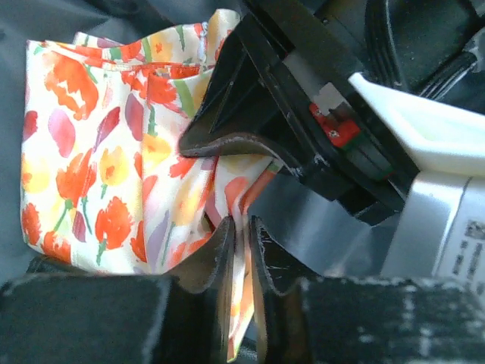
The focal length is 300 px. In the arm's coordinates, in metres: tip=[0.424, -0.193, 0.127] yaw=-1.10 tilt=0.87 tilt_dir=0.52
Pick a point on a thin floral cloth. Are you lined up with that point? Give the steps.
Thin floral cloth: pixel (91, 153)
Going straight down, the gripper lands at: (244, 219)
Offset right in the picture: about -0.120 m
Offset up in the picture: about 0.042 m
Picture right, in the arm's axes = (cos(yaw), sin(yaw)) = (cos(-1.10), sin(-1.10)) = (0.454, -0.891)
Picture up, in the arm's axes = (-sin(yaw), cos(yaw)) = (0.891, 0.454)
Move = offset right * picture right + offset up * picture up = -0.120 * (0.454, -0.891) + 0.042 * (0.891, 0.454) = (-0.017, 0.126) m
Target = tip + move = (0.424, -0.193) + (-0.017, 0.126) = (0.407, -0.067) m
Distance to move = sqrt((-0.017)^2 + 0.126^2) = 0.127 m
Lined up (within 0.02 m)? 0.127 >= 0.02, so no
